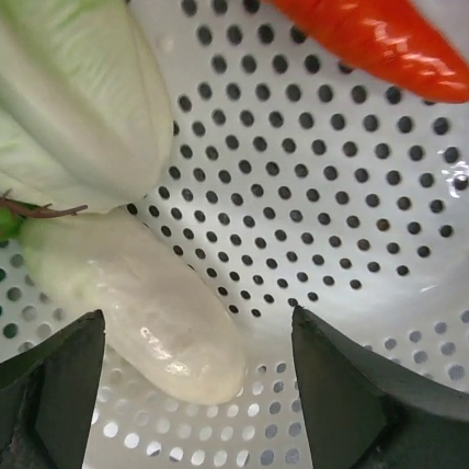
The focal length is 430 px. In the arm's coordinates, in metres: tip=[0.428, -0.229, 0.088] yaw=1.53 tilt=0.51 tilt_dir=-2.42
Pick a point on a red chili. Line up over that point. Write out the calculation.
Red chili: at (382, 38)
Where the gripper would land: (250, 236)
Offset right in the picture ≈ 0.044 m
Offset up in the picture ≈ 0.086 m
Picture right, in the arm's axes = (cos(yaw), sin(yaw)) = (cos(1.53), sin(1.53)) = (0.041, 0.999)
Picture up, in the arm's axes = (-sin(yaw), cos(yaw)) = (-0.999, 0.041)
Move = offset right * picture right + offset up * picture up = 0.044 * (0.041, 0.999) + 0.086 * (-0.999, 0.041) = (-0.084, 0.047) m
Goal = tip + move = (0.428, -0.229) + (-0.084, 0.047) = (0.344, -0.182) m
Distance to move = sqrt((-0.084)^2 + 0.047^2) = 0.096 m
Lined up before moving (within 0.02 m)? 0.096 >= 0.02, so no
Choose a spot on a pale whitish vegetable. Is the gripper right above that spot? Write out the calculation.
Pale whitish vegetable: at (163, 318)
Where the gripper would land: (250, 236)
Offset right in the picture ≈ -0.025 m
Offset up in the picture ≈ -0.021 m
Picture right, in the arm's axes = (cos(yaw), sin(yaw)) = (cos(1.53), sin(1.53)) = (0.041, 0.999)
Picture up, in the arm's axes = (-sin(yaw), cos(yaw)) = (-0.999, 0.041)
Move = offset right * picture right + offset up * picture up = -0.025 * (0.041, 0.999) + (-0.021) * (-0.999, 0.041) = (0.020, -0.026) m
Goal = tip + move = (0.428, -0.229) + (0.020, -0.026) = (0.448, -0.255) m
Distance to move = sqrt(0.020^2 + (-0.026)^2) = 0.033 m
Lined up (within 0.02 m)? 0.033 >= 0.02, so no
